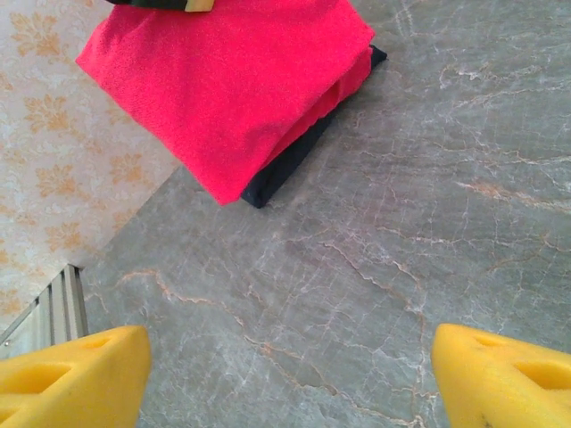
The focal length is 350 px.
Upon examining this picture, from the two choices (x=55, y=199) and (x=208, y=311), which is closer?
(x=208, y=311)

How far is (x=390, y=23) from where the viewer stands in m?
0.417

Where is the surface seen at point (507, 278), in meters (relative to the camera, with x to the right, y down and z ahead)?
(0.136, 0.042, 0.216)

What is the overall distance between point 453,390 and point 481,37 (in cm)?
35.2

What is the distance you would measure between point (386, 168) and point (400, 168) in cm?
1.2

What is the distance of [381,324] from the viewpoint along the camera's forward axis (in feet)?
0.802

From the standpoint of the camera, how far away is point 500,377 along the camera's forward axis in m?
0.066

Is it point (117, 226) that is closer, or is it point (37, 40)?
point (37, 40)

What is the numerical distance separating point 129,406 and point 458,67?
0.361 m

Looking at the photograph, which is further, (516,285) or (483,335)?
(516,285)

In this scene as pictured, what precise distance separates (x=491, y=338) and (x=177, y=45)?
0.253 metres

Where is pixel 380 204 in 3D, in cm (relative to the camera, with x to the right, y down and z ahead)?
(7.7, -0.5, 29.5)

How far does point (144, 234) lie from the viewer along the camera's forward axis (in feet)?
1.555

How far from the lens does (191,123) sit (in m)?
0.258

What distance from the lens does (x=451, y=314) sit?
0.223 metres

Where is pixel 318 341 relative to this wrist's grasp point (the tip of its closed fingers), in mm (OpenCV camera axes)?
(21, 64, 169)

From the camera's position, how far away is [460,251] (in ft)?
0.788

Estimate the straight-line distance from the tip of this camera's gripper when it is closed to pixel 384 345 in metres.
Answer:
0.166

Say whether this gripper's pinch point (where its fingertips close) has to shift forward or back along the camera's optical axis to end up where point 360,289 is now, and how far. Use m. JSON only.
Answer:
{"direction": "forward", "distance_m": 0.172}

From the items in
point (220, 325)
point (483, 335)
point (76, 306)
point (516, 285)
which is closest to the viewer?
point (483, 335)

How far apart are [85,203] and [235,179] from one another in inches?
14.00

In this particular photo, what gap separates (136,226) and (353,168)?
0.329m

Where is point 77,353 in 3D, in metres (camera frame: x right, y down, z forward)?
(-0.045, 0.030, 0.074)

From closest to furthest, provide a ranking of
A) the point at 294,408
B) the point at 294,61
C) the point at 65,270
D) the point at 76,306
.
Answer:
the point at 294,408, the point at 294,61, the point at 76,306, the point at 65,270

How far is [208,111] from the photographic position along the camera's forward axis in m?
0.260

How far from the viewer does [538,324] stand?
0.645 feet

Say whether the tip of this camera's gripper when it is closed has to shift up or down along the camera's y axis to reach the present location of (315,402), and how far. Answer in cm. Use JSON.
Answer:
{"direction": "down", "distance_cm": 9.8}
